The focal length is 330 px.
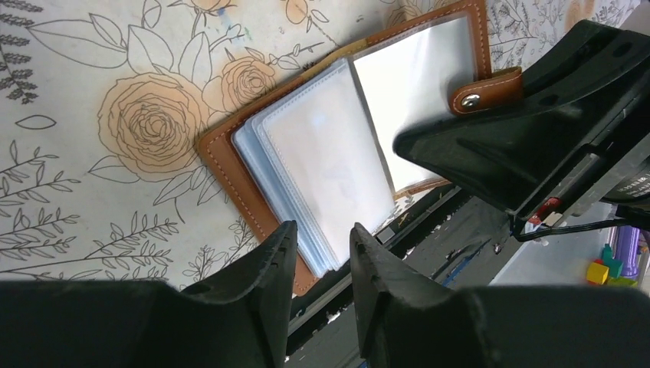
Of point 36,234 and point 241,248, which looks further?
point 241,248

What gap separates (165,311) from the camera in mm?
37

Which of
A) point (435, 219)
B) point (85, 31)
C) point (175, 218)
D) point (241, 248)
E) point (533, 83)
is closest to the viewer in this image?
point (85, 31)

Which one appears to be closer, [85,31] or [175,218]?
[85,31]

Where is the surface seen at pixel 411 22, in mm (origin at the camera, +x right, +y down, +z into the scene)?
(44, -86, 171)

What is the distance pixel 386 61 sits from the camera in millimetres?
165

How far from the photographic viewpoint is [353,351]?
0.230 m

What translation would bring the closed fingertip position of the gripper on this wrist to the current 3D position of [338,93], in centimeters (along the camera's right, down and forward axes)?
(0.8, -6.3, 0.7)

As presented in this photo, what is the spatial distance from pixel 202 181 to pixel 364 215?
0.090 m

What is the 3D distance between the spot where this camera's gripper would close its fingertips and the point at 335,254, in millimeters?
34

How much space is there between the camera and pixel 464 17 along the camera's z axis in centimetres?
15.8

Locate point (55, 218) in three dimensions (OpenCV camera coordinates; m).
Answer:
(-0.094, 0.011, 0.113)

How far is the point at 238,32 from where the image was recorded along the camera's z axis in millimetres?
136

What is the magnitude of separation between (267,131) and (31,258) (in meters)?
0.093

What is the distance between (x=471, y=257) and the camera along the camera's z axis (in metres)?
0.306

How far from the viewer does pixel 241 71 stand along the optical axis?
140 millimetres

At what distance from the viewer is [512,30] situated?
26.7 cm

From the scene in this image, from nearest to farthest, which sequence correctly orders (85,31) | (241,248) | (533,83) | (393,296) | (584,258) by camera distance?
(393,296), (85,31), (241,248), (533,83), (584,258)

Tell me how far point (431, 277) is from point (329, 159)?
0.169 meters

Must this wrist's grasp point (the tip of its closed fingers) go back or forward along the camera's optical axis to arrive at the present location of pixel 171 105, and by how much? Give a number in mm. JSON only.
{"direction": "back", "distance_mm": 23}

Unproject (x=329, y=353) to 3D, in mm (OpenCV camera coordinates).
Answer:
(2, 109, 216)

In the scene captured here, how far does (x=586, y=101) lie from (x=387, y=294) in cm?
15.9

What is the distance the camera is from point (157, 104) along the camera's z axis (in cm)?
12.4

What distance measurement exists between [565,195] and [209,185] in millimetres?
184

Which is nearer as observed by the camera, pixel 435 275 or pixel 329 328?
pixel 329 328

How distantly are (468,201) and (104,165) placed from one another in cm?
26.3

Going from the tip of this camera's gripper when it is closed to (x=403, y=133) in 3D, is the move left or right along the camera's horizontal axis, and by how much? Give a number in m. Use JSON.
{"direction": "right", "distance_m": 0.047}
